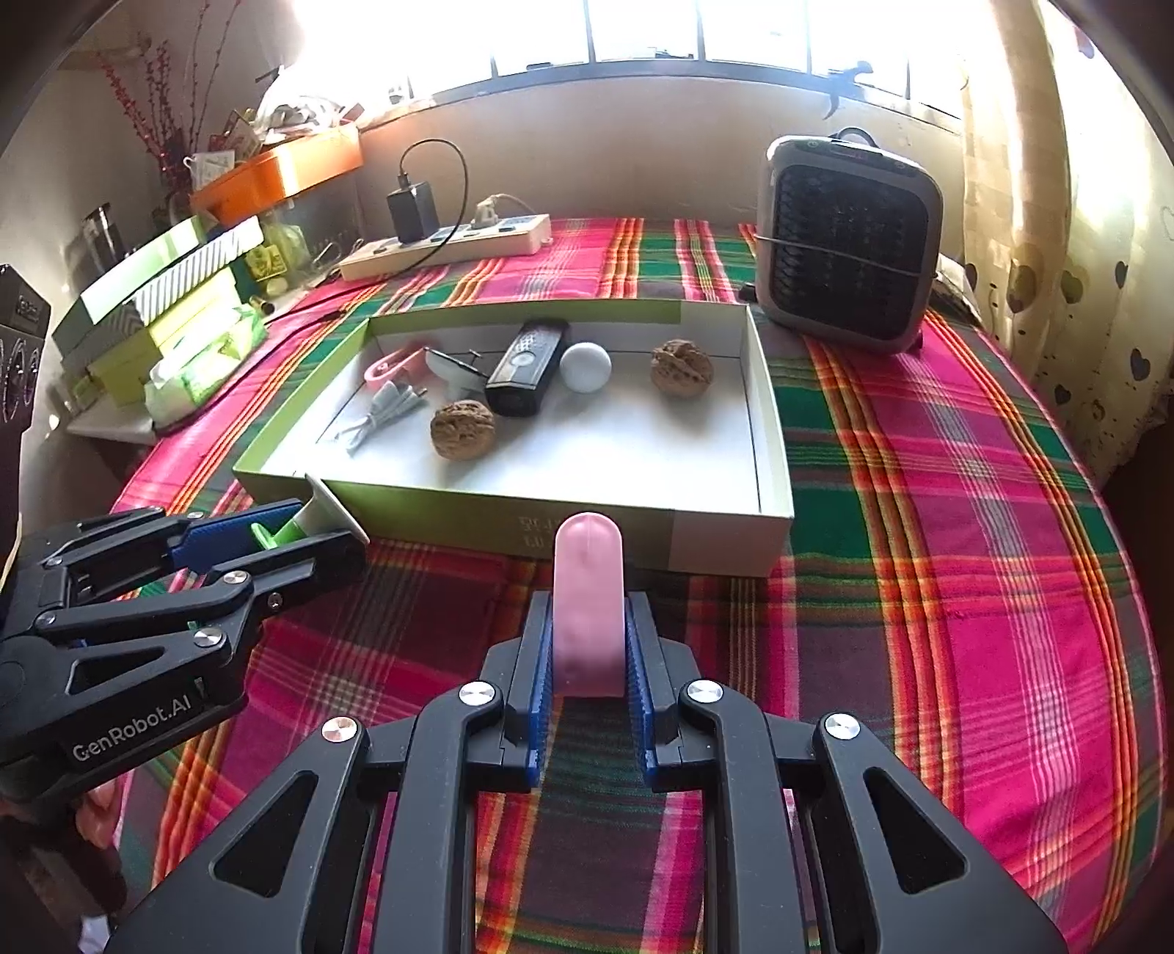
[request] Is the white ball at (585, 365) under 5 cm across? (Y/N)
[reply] Y.
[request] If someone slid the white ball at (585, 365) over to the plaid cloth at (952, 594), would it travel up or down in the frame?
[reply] down
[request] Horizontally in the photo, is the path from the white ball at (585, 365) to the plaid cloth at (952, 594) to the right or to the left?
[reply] right
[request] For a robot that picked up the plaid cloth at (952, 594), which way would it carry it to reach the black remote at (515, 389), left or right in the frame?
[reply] left
